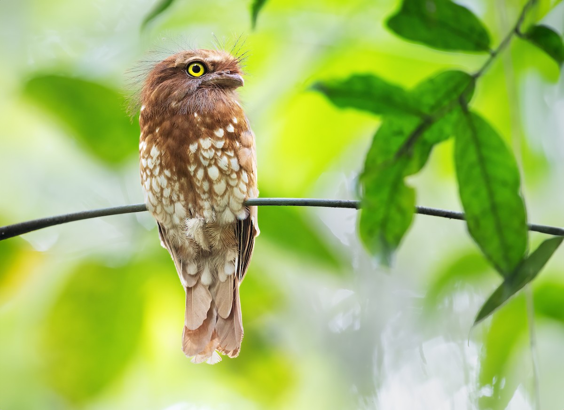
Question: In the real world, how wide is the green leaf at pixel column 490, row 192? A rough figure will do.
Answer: Roughly 4 centimeters.

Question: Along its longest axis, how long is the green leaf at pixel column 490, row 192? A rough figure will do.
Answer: Roughly 11 centimeters.

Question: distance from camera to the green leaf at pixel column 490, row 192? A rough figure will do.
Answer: Roughly 54 centimeters.

